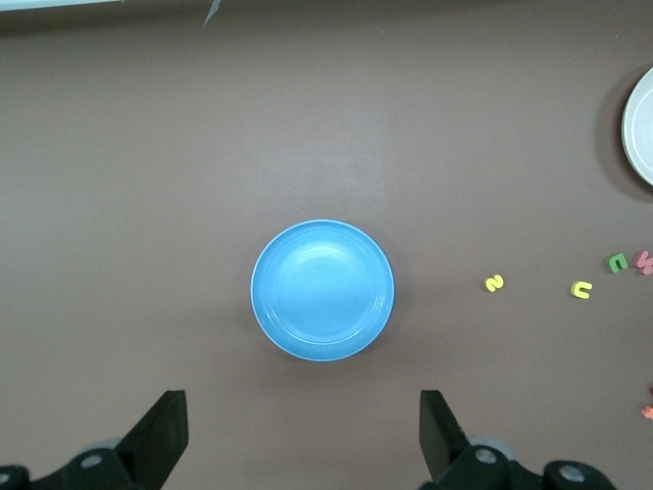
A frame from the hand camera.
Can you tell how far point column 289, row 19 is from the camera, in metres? 0.545 metres.
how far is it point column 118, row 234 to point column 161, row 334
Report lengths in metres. 0.156 metres.
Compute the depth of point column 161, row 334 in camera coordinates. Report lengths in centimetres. 57.1 centimetres.
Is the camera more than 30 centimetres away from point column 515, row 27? Yes.
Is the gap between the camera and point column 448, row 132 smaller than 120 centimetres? Yes.
